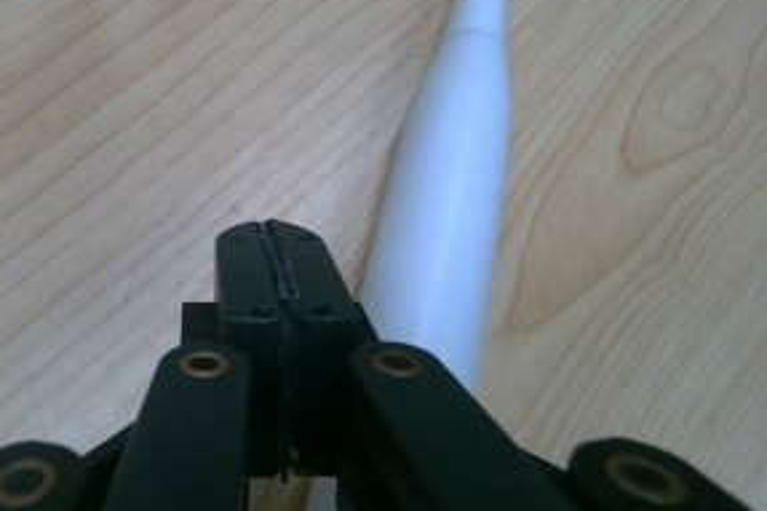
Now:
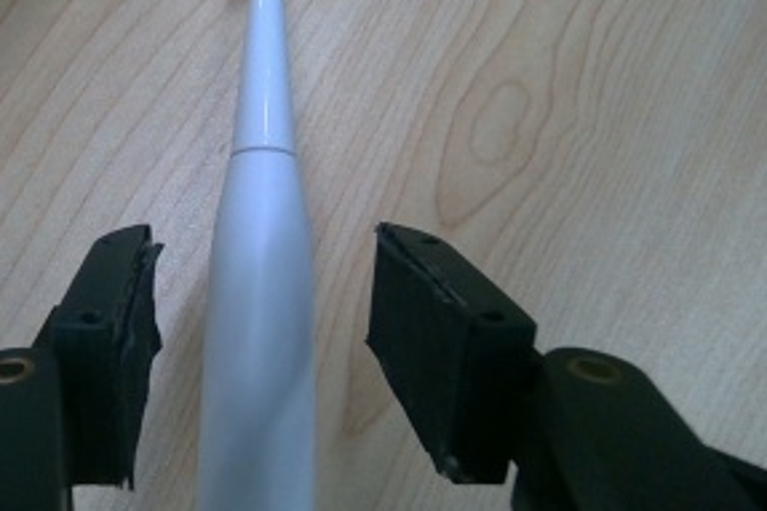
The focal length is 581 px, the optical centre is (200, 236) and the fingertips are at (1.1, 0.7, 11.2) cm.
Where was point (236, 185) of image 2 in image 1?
[448, 61]
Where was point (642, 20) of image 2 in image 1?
out of view
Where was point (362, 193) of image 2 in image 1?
[550, 123]
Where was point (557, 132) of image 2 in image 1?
[748, 117]
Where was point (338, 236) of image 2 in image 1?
[524, 150]
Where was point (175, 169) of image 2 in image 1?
[374, 61]
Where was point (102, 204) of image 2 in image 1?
[302, 70]
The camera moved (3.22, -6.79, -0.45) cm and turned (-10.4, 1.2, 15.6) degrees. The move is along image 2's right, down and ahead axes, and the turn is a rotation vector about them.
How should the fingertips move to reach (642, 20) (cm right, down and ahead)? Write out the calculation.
Match in image 1: out of view, so can't triangulate
Depth ~ 15.1 cm
Right of the camera = (x - centre x) * depth / focal length = (642 - 200) * 15.1 / 581 = 11.5 cm
Down from the camera = (y - centre y) * depth / focal length = (20 - 236) * 15.1 / 581 = -5.6 cm
Offset = (right, down, depth) - fingertips = (11.5, -5.6, 15.1) - (1.1, 0.7, 11.2) = (10.4, -6.3, 3.9) cm
Between the fingers? no
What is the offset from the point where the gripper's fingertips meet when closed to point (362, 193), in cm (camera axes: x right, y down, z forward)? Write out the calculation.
Match in image 1: (550, 123)
Lens distortion: small
With the camera's turn undone = (550, 123) rotated by (10.4, -1.2, -15.6) degrees = (497, -85)
Disparity in y = -85 - 193 = -278 px
Pixels from centre = -85 - 236 = -321 px
Depth = (focal length * move down - pixels from centre * move ahead) / disparity = (581 * (-6.79) - (-321) * (-0.45)) / (-278) = (-3944.99 - 144.45) / (-278) = -4089.44 / (-278) = 14.7 cm
Right of the camera = (x - centre x) * depth / focal length = (362 - 200) * 14.7 / 581 = 4.1 cm
Down from the camera = (y - centre y) * depth / focal length = (193 - 236) * 14.7 / 581 = -1.1 cm
Offset = (right, down, depth) - fingertips = (4.1, -1.1, 14.7) - (1.1, 0.7, 11.2) = (3.0, -1.8, 3.5) cm
Between the fingers? no
